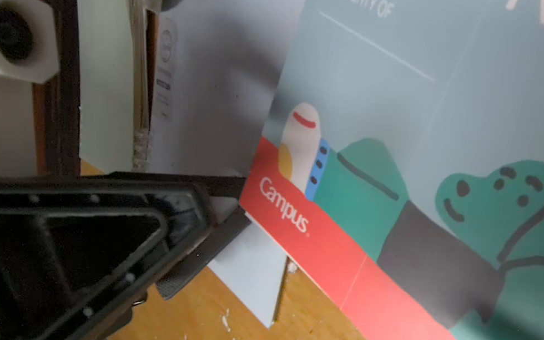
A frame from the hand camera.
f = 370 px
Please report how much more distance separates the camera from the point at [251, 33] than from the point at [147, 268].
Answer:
Roughly 2.7 inches farther from the camera.
